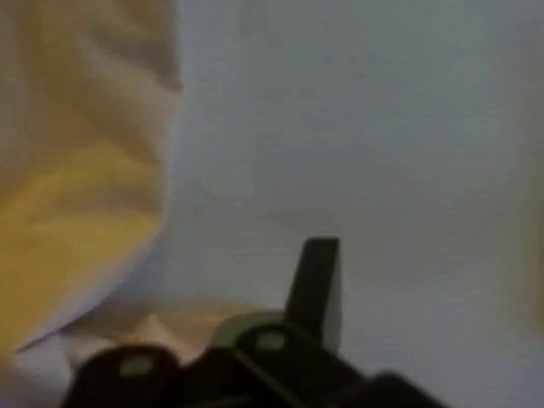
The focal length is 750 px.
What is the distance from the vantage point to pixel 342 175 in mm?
281

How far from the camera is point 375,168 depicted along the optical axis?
0.279 meters

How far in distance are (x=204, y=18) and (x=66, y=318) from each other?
0.375 ft

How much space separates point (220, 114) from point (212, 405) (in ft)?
0.569

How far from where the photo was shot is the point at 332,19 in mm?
263

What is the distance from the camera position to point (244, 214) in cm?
28.9

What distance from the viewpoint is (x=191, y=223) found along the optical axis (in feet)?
0.957

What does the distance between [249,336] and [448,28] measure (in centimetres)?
17.6

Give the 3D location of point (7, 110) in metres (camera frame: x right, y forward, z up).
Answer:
(-0.090, 0.279, 0.033)

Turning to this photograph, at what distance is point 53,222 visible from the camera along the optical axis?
11.23 inches

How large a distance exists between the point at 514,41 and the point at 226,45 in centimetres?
10.3

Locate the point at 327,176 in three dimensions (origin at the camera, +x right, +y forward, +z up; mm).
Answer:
(21, 282, 10)

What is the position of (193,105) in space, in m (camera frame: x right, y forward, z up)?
(-0.027, 0.277, 0.036)

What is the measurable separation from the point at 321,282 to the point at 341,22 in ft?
0.490

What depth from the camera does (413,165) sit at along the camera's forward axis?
0.278m

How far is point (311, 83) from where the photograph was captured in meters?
0.271

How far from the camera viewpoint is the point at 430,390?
0.311 meters

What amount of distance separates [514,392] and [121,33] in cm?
21.0
